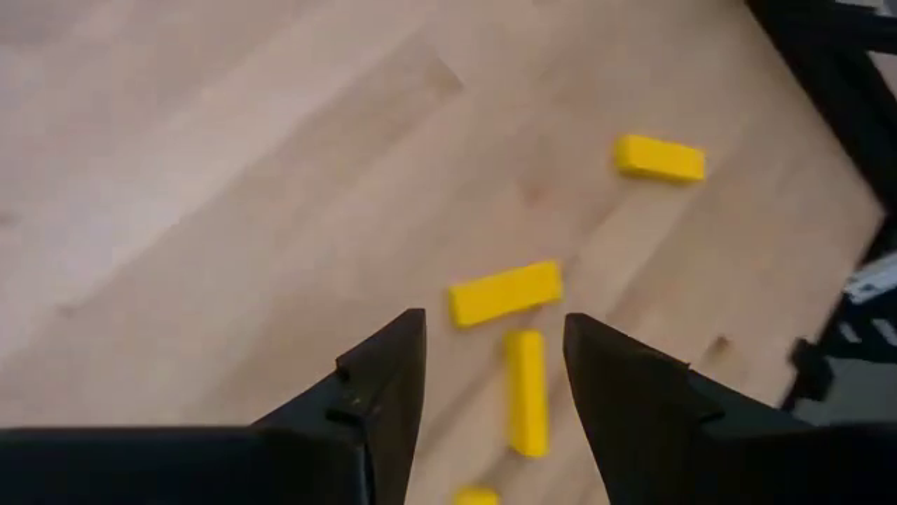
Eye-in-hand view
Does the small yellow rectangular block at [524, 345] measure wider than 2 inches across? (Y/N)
N
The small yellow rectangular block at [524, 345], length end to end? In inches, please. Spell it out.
three inches
